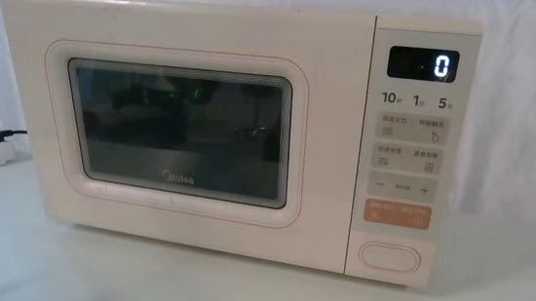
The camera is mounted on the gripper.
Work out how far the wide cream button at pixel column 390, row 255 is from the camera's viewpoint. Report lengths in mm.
360 mm

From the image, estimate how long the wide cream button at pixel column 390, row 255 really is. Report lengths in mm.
57 mm

